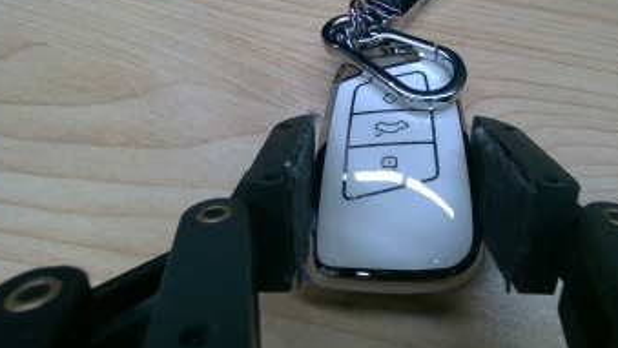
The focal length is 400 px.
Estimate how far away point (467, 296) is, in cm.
9.7
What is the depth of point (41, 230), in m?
0.10
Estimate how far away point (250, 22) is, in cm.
14.2
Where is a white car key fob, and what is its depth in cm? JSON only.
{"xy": [396, 239], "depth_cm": 7.5}
